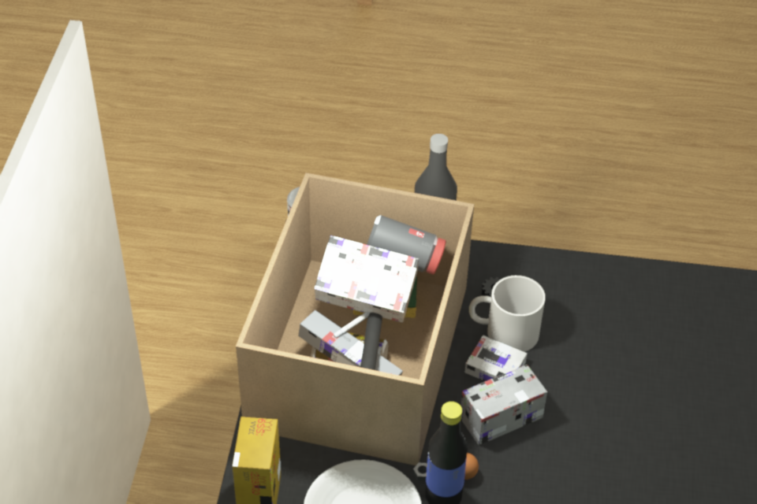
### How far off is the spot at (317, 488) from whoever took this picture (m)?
roughly 2.25 m

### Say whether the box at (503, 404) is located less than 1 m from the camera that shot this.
no

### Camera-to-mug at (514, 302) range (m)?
roughly 2.50 m

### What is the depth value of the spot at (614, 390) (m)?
roughly 2.42 m

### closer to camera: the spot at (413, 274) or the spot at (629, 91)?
the spot at (413, 274)

